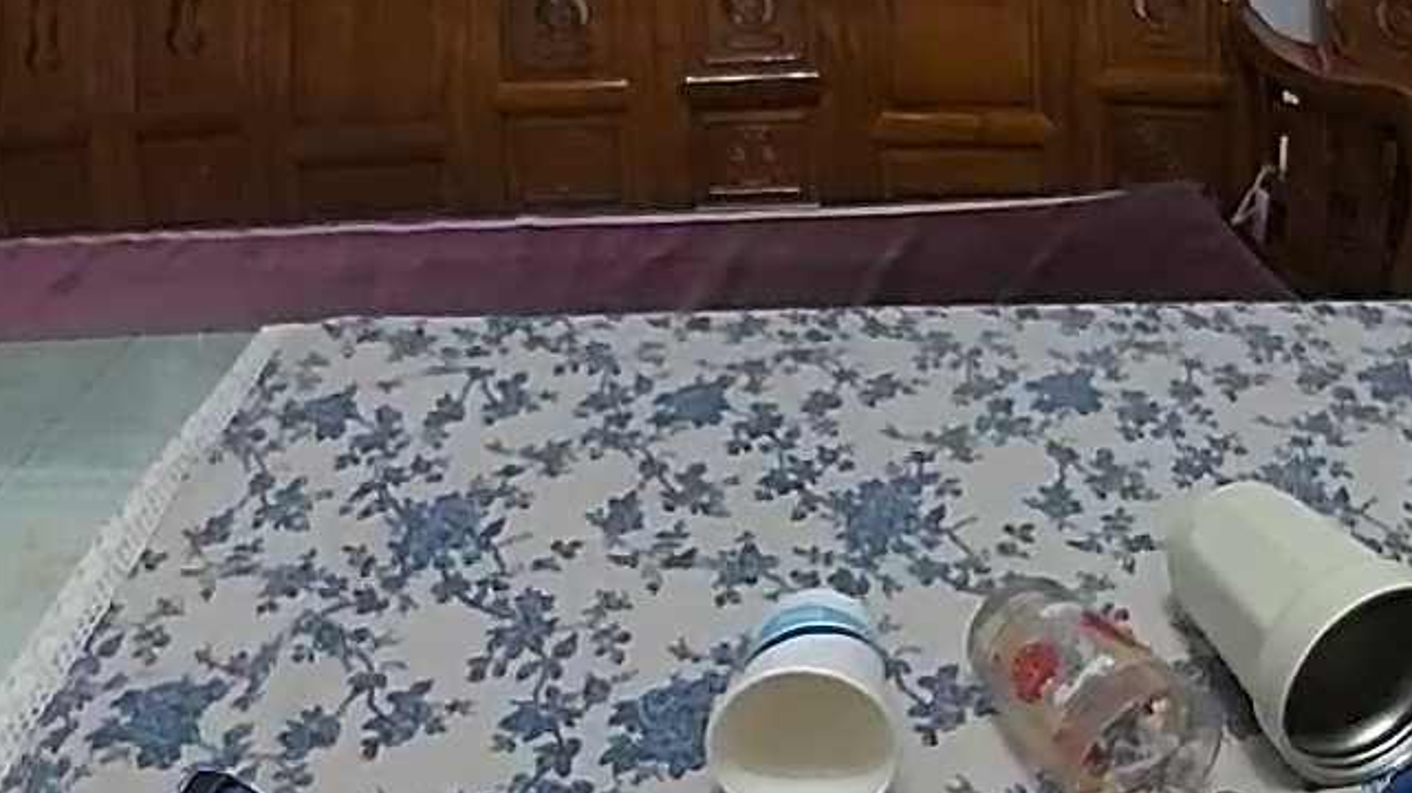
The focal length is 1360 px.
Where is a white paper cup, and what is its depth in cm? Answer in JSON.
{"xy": [802, 730], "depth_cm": 49.1}
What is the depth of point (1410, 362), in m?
0.89
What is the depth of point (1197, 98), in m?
1.57
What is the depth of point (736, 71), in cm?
155.6
